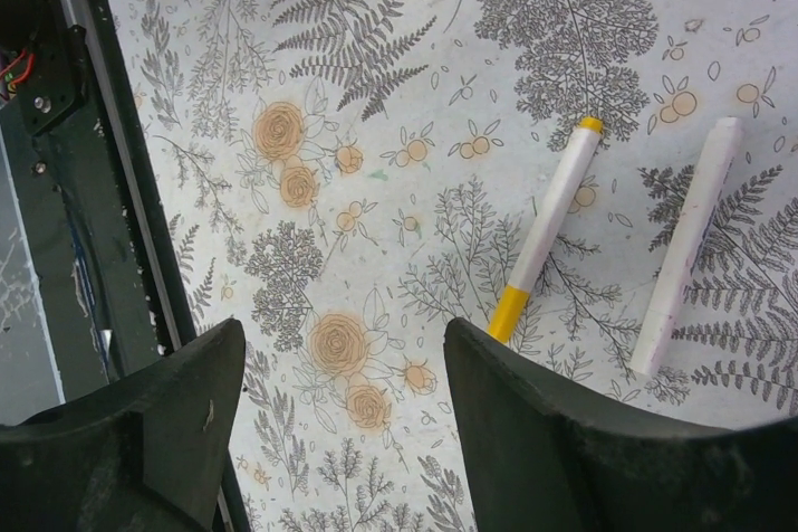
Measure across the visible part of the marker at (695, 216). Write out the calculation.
Physical size ≈ 12.2 cm
Opposite edges: (639, 371), (732, 117)
Apparent size = √((732 − 639)² + (371 − 117)²) = 270 px
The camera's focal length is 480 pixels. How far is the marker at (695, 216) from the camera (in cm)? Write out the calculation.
Depth = focal length × physical size / apparent size = 480 × 12.2 / 270 = 21.7 cm
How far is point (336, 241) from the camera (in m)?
0.306
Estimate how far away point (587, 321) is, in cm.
24.6
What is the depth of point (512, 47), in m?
0.262
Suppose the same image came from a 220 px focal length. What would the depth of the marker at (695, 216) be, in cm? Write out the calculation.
Depth = focal length × physical size / apparent size = 220 × 12.2 / 270 = 9.9 cm
